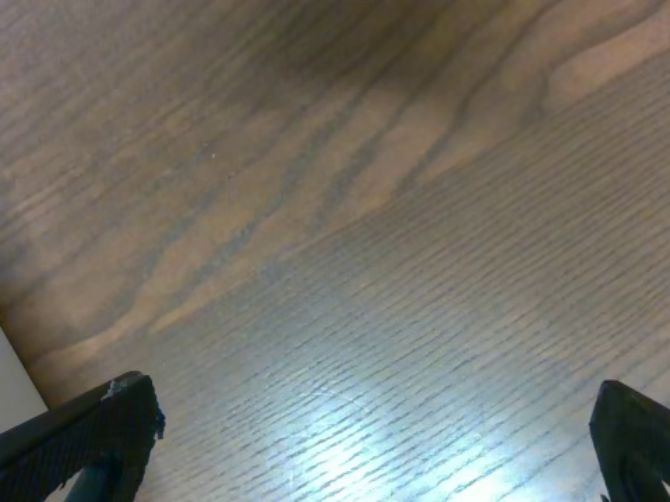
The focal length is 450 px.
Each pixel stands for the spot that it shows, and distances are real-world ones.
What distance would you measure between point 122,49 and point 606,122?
0.755ft

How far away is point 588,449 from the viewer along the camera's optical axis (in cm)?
21.5

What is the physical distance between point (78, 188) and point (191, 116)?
6.8 centimetres

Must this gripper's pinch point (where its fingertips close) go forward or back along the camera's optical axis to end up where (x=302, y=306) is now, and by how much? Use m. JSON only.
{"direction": "forward", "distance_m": 0.130}

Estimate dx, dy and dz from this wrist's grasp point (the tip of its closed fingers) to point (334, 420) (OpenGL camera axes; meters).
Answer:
(-0.007, -0.051, -0.134)

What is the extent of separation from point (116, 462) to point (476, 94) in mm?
194

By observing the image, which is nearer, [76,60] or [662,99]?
[662,99]

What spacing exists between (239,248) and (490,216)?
0.400 feet

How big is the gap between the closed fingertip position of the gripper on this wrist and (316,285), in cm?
13.0

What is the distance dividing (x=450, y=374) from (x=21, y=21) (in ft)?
0.88

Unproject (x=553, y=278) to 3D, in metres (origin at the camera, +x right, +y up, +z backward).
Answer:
(0.104, -0.013, -0.208)

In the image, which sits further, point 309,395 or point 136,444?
point 309,395

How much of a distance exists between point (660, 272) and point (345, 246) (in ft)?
0.49

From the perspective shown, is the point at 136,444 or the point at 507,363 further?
the point at 507,363

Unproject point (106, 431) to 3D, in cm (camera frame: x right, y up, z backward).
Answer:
(-4.0, -3.2, -8.2)

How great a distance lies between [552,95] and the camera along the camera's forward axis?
0.656ft

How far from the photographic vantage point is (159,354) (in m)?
0.24

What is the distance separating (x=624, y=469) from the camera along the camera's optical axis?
8.1 cm

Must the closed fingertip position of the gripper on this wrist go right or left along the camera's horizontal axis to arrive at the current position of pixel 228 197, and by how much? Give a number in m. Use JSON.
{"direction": "left", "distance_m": 0.058}

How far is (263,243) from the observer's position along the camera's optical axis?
224 millimetres

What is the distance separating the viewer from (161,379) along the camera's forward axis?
0.24 metres

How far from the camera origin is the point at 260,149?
0.718 feet

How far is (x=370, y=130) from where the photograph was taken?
0.694 feet

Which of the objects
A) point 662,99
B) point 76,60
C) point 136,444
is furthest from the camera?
point 76,60

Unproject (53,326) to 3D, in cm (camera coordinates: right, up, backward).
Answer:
(-14.3, -3.9, -24.2)

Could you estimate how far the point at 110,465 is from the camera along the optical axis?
0.277ft

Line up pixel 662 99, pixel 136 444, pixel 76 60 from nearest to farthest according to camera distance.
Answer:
pixel 136 444 < pixel 662 99 < pixel 76 60
